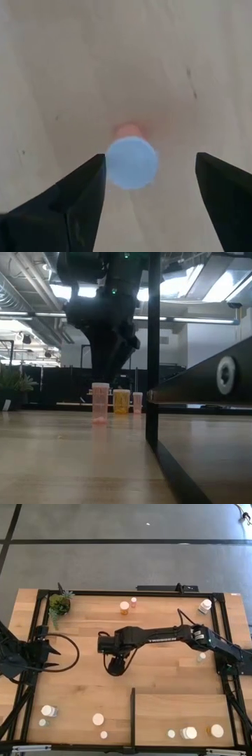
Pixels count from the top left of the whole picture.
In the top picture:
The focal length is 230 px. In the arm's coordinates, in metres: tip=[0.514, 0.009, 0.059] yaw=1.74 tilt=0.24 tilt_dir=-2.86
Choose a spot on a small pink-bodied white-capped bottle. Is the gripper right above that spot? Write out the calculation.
Small pink-bodied white-capped bottle: pixel (132, 161)
Spot straight below the gripper: (154, 158)
Error right in the image ≈ -0.011 m
Error up in the image ≈ -0.001 m
Image right, in the arm's axes = (cos(yaw), sin(yaw)) = (cos(1.74), sin(1.74)) = (-0.168, 0.986)
Image up, in the arm's axes = (-sin(yaw), cos(yaw)) = (-0.986, -0.168)
Move = error right · image right + error up · image up = -0.011 · (-0.168, 0.986) + (-0.001) · (-0.986, -0.168) = (0.003, -0.011) m
Target = tip + move = (0.514, 0.009) + (0.003, -0.011) = (0.517, -0.002) m
Distance to move = √(0.003² + (-0.011)²) = 0.011 m
Lined up (within 0.02 m)? 0.011 < 0.02, so yes
